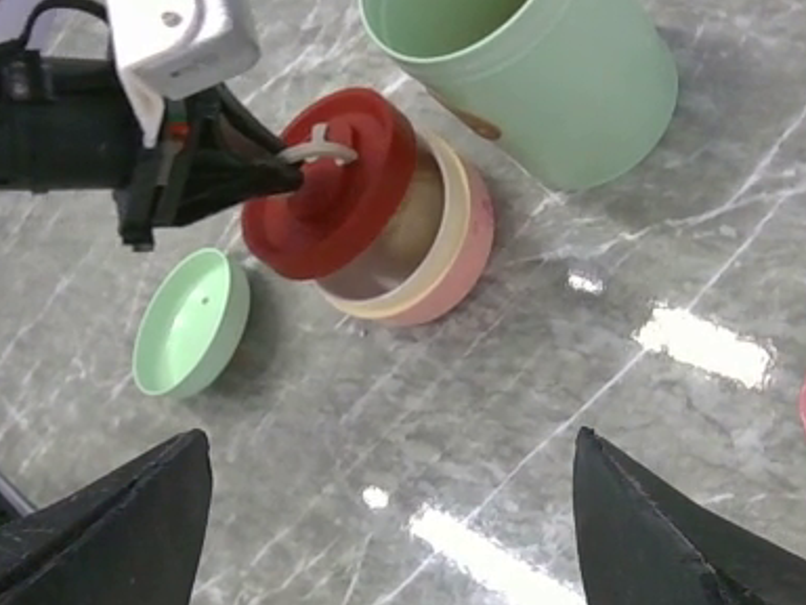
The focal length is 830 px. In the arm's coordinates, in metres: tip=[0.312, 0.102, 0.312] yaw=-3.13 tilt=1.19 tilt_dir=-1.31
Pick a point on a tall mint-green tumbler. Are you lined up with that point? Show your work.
Tall mint-green tumbler: at (569, 80)
Going straight down, the gripper lands at: (742, 513)
Offset right in the image ≈ -0.037 m
Offset up in the image ≈ 0.190 m
Image right, in the arm's axes = (cos(yaw), sin(yaw)) = (cos(-3.13), sin(-3.13)) = (-1.000, -0.012)
Image up, in the arm's axes = (-sin(yaw), cos(yaw)) = (0.012, -1.000)
Move = offset right · image right + offset up · image up = -0.037 · (-1.000, -0.012) + 0.190 · (0.012, -1.000) = (0.039, -0.190) m
Goal = tip + move = (0.312, 0.102) + (0.039, -0.190) = (0.351, -0.088) m
Length of the move = √(0.039² + (-0.190)²) = 0.194 m
Lined up (within 0.02 m)? 0.194 ≥ 0.02, so no
